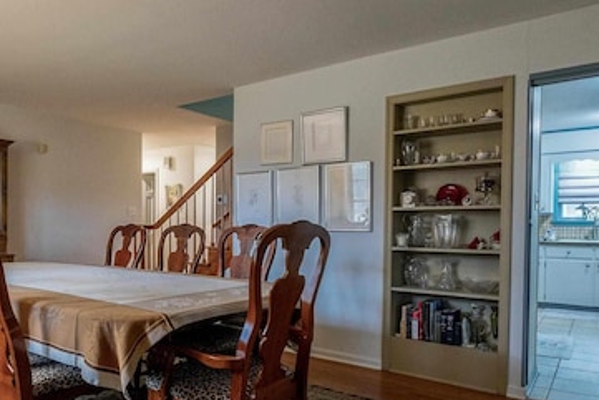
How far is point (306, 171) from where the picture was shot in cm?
381

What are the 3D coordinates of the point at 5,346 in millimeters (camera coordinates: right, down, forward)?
(-1062, 528, 1547)

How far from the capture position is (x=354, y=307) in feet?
11.6

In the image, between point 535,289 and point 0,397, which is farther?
point 535,289

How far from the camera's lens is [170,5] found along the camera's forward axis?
8.80ft

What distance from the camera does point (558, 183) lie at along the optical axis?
6.41 metres

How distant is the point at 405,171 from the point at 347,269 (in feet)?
2.81

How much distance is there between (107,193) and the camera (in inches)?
226

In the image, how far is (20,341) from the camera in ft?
4.97

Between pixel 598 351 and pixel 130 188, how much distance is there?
538 centimetres

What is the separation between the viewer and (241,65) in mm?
3667

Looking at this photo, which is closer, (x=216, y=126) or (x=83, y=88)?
(x=83, y=88)

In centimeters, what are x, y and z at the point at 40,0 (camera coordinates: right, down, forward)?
(-146, -111, 258)

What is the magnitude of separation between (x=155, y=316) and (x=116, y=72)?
2906 millimetres

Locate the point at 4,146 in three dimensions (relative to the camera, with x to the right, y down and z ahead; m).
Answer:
(-2.92, -0.51, 4.38)

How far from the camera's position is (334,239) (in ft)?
12.0

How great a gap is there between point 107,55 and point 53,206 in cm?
252

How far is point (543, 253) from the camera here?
618 cm

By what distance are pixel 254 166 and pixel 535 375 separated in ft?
8.73

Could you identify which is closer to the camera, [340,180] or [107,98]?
[340,180]

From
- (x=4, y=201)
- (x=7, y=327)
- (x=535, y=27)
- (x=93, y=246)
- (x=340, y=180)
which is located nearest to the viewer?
(x=7, y=327)

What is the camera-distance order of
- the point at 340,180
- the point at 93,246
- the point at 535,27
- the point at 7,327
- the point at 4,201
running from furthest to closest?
1. the point at 93,246
2. the point at 4,201
3. the point at 340,180
4. the point at 535,27
5. the point at 7,327

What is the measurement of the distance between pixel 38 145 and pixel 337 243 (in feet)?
12.0
